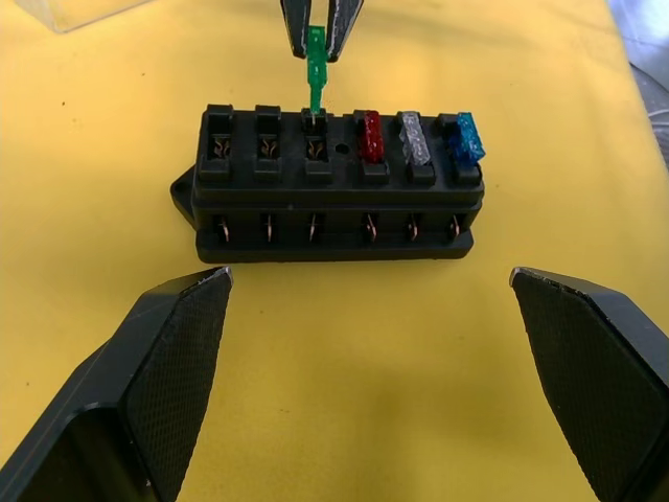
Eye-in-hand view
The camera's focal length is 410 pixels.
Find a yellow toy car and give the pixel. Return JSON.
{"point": null}
What's nearer the camera in this picture, the spot at column 463, row 70 or the white fuse? Return JSON.
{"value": "white fuse"}
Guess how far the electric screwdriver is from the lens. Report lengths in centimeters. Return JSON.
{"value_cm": null}
I'd like the distance from the camera to the spot at column 341, row 175. Report lengths in centimeters. Return JSON.
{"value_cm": 12.8}
What's the distance from my viewpoint to the red fuse? Report lengths in centimeters. Return JSON.
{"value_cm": 13.1}
